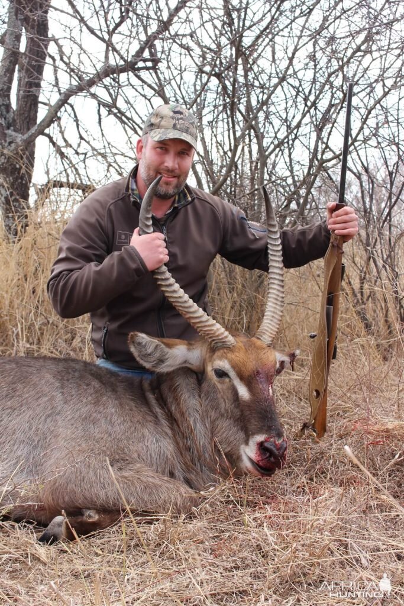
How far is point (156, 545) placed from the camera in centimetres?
311

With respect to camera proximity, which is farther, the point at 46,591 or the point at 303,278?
the point at 303,278

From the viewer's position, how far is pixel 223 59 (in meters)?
6.04

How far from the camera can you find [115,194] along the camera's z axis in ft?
15.4

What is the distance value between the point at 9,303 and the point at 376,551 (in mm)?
4397

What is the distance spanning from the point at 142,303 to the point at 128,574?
221cm

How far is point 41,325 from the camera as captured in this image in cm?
609

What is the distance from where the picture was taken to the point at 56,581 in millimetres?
2686

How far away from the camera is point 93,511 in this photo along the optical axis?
3287 millimetres

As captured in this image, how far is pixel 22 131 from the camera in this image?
8.48 m

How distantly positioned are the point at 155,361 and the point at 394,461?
1581 mm

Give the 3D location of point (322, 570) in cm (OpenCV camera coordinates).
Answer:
(54, 119, 270)

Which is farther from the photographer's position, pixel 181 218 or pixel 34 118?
pixel 34 118

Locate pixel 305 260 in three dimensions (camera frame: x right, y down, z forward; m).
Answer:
(0.84, -0.34, 4.93)

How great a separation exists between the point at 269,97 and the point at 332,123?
30.4 inches

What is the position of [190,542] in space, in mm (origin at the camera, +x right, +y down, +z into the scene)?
(-56, 1196, 3027)

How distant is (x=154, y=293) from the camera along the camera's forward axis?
459cm

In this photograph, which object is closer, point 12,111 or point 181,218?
point 181,218

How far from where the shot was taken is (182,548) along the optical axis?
2.93 meters

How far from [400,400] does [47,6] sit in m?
5.39

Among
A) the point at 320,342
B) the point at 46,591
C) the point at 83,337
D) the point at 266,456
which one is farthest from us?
the point at 83,337

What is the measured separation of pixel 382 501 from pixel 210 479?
3.47 feet

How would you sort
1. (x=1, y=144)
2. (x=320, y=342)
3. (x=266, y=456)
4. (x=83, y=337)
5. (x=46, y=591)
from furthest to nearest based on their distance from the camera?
1. (x=1, y=144)
2. (x=83, y=337)
3. (x=320, y=342)
4. (x=266, y=456)
5. (x=46, y=591)
